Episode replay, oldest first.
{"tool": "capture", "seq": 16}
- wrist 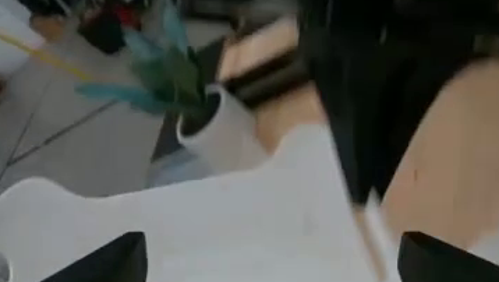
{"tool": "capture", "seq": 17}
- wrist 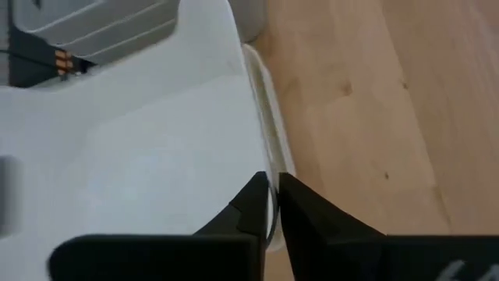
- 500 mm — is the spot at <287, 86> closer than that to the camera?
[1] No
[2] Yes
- 2
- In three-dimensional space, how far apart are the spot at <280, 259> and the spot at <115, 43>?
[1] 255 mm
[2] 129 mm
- 1
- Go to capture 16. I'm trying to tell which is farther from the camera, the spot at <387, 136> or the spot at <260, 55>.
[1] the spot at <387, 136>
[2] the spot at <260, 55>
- 2
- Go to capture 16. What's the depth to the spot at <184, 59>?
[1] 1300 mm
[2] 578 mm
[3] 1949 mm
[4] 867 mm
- 2
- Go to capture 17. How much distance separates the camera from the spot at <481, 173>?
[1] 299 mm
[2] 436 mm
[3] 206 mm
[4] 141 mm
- 3
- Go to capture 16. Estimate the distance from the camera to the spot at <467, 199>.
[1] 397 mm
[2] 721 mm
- 1
